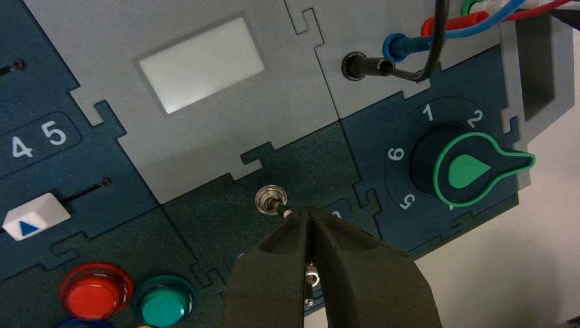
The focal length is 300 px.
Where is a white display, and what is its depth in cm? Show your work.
Location: (201, 62)
Endpoints: (152, 88), (253, 42)
Apparent size = sqrt((253 - 152)^2 + (88 - 42)^2) = 111 px
Actual size ≈ 4.9 cm
Depth = focal length * actual size / apparent size = 300 * 4.9 / 111 = 13.2 cm
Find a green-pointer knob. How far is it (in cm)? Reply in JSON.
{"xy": [472, 171], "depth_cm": 15.6}
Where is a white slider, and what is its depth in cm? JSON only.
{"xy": [36, 215], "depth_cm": 11.9}
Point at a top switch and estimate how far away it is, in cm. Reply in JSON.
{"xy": [269, 200], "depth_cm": 15.6}
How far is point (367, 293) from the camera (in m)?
0.070
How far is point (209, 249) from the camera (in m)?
0.158
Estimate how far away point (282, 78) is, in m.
0.140
